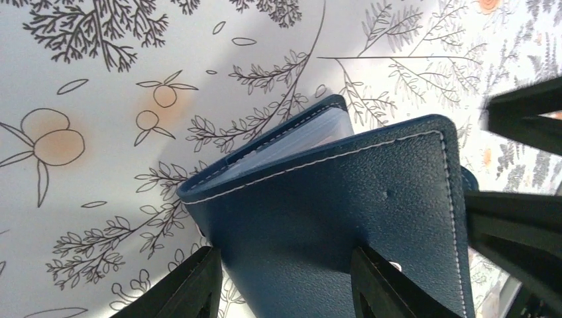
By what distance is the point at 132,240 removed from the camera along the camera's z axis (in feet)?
0.291

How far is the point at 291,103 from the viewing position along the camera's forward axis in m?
0.114

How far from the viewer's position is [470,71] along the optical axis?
194 millimetres

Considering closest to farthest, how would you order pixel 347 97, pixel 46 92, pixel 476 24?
pixel 46 92, pixel 347 97, pixel 476 24

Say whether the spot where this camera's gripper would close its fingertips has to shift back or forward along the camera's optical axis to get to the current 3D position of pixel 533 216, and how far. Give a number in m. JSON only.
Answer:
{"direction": "back", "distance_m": 0.026}

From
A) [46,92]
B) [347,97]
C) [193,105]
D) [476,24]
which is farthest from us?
[476,24]

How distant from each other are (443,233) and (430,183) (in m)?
0.020

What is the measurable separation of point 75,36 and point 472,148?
24.5cm

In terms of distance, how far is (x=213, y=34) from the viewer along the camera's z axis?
3.62 inches

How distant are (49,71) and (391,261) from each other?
0.374 ft

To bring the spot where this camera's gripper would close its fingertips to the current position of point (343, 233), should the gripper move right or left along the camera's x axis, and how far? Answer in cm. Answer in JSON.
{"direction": "right", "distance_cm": 1.7}

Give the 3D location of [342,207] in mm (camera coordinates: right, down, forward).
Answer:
(18, 15, 87)

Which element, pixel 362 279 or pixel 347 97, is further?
pixel 347 97

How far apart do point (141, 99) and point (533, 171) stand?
0.398 metres

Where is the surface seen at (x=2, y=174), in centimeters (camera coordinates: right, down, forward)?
(-6.8, 0.4, 6.9)

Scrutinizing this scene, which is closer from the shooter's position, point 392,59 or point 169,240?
point 169,240

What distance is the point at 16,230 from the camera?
0.072 metres

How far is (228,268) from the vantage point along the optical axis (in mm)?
90

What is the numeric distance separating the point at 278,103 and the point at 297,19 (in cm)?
3.3

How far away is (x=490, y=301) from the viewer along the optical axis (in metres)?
0.305

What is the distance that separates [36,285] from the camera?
7.7 centimetres

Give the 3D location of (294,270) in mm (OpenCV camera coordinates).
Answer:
(4, 36, 91)

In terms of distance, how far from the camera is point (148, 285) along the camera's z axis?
94 mm

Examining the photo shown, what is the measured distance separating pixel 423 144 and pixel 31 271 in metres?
0.115

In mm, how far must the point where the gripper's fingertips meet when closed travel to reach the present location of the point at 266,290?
11

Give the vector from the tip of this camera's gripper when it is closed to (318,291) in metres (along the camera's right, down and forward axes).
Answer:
(0.010, 0.010, 0.000)

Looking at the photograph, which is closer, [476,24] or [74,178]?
[74,178]
